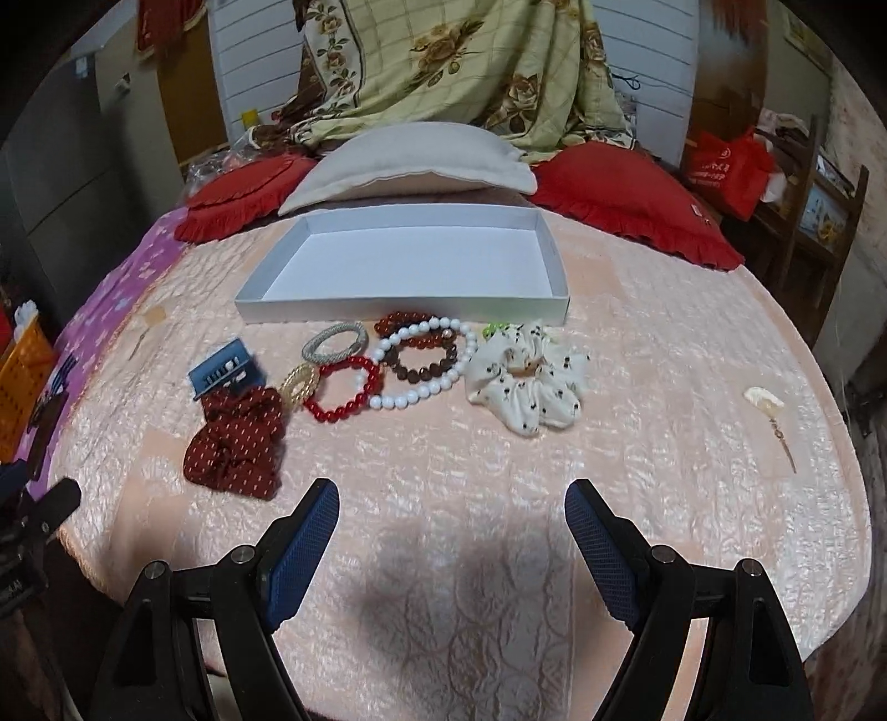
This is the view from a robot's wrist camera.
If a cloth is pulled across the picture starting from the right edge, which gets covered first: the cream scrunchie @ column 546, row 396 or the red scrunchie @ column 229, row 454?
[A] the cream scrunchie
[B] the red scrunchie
[A]
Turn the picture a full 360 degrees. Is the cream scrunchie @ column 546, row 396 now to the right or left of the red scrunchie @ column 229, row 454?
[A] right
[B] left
[A]
